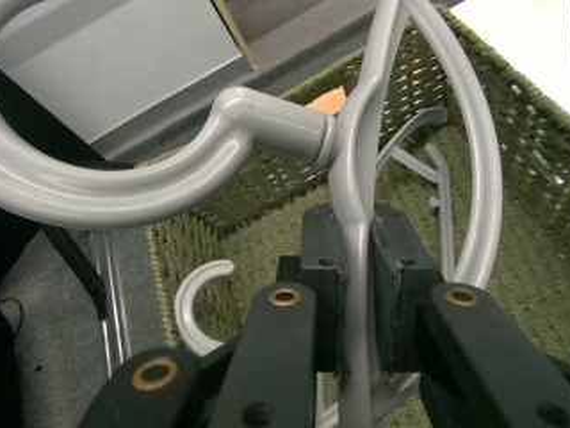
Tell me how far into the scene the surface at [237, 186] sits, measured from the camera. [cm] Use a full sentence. The distance from the camera to the surface at [237, 186] is 34.3 centimetres.
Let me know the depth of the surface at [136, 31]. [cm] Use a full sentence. Measured from the camera, the surface at [136, 31] is 120.7 centimetres away.
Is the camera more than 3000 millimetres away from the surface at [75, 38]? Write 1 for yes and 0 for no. 0
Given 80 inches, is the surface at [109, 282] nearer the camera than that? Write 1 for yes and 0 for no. 1
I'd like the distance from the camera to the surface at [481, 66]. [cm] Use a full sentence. The surface at [481, 66] has a depth from the camera of 25.3 centimetres.
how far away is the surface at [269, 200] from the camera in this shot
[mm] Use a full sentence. Looking through the camera, the surface at [269, 200] is about 372 millimetres away.
